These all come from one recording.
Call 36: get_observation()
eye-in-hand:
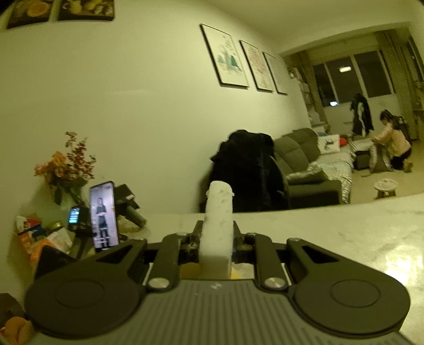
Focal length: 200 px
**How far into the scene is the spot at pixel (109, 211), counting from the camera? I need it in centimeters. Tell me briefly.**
Depth: 36.8 cm.

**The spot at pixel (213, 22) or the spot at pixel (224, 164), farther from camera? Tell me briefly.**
The spot at pixel (213, 22) sits farther back.

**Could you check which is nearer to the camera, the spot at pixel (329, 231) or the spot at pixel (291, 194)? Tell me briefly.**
The spot at pixel (329, 231), by the look of it.

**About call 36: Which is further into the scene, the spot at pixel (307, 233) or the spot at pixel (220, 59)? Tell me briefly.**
The spot at pixel (220, 59) is further away.

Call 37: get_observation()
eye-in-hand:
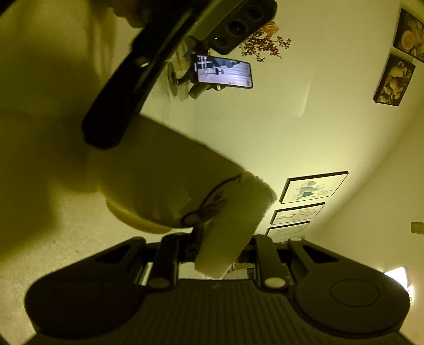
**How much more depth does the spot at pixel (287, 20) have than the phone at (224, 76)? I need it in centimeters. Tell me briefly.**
It's 22.5 cm deeper.

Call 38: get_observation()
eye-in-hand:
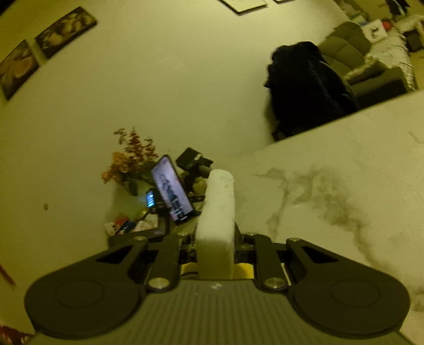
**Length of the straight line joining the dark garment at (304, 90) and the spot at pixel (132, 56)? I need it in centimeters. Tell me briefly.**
Just about 89.1 cm.

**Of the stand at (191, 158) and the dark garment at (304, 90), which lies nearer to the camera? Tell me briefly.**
The stand is closer to the camera.

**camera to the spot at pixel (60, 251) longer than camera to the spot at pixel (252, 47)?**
no

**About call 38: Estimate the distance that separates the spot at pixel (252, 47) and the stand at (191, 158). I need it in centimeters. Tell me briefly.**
approx 97.3 cm

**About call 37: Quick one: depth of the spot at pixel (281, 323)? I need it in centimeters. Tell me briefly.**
I'd say 3.8 cm.

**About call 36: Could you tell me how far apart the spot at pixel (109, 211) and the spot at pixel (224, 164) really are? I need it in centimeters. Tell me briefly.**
Straight line: 80.0 cm.

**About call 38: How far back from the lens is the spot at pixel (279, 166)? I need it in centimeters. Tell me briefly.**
Depth: 38.9 cm.

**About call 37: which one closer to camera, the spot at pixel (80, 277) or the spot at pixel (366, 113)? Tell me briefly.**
The spot at pixel (80, 277).

